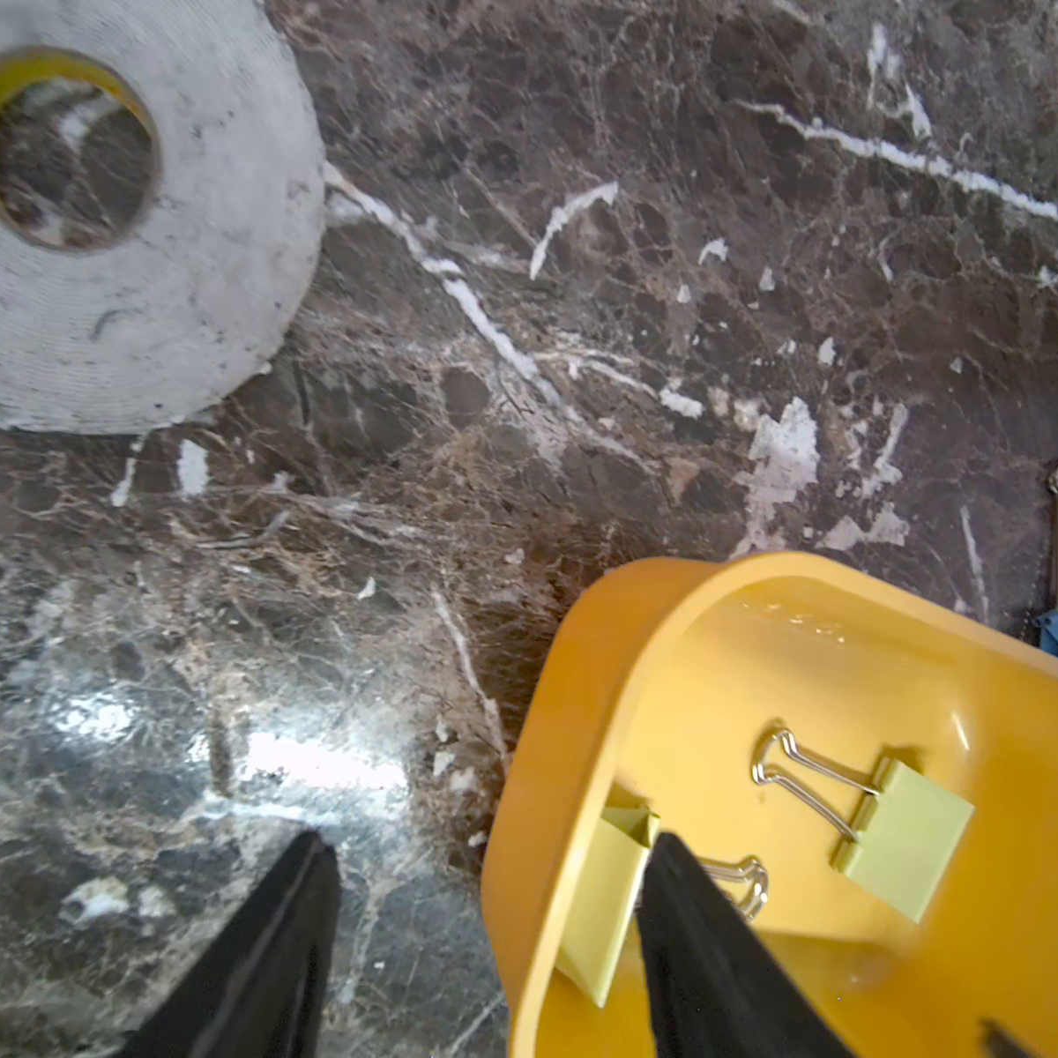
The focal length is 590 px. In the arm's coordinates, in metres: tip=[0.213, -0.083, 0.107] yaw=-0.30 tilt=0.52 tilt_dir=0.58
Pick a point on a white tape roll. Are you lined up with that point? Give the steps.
White tape roll: pixel (109, 339)
Going straight down, the gripper lands at: (386, 675)
Offset right in the picture ≈ -0.068 m
Offset up in the picture ≈ 0.090 m
Picture right, in the arm's axes = (cos(yaw), sin(yaw)) = (cos(-0.30), sin(-0.30)) = (0.955, -0.296)
Picture up, in the arm's axes = (-sin(yaw), cos(yaw)) = (0.296, 0.955)
Move = offset right · picture right + offset up · picture up = -0.068 · (0.955, -0.296) + 0.090 · (0.296, 0.955) = (-0.038, 0.106) m
Goal = tip + move = (0.213, -0.083) + (-0.038, 0.106) = (0.175, 0.023) m
Length of the move = √((-0.038)² + 0.106²) = 0.113 m
Lined up (within 0.02 m)? 0.113 ≥ 0.02, so no
